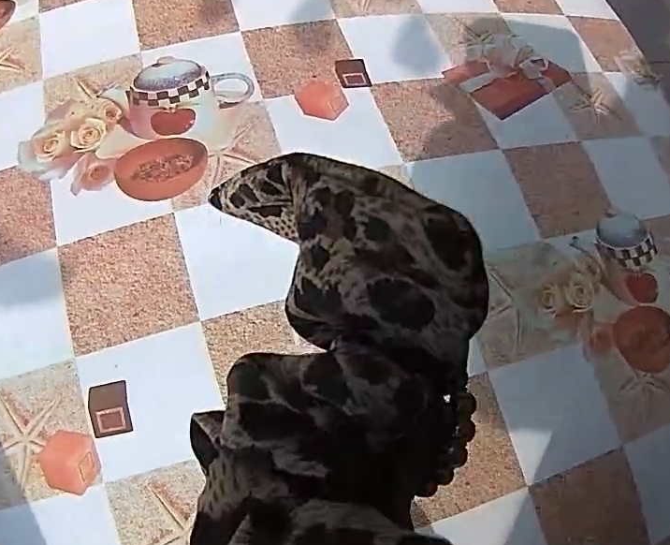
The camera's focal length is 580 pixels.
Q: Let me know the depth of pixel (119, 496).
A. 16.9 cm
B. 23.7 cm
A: B
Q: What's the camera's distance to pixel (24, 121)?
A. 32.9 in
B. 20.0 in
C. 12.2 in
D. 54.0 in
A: C
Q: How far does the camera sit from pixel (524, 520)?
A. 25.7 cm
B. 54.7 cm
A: A
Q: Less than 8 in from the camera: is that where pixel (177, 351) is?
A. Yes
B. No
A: B
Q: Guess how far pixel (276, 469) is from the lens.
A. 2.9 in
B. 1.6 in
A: A
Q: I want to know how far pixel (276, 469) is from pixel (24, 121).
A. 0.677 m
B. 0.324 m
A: B
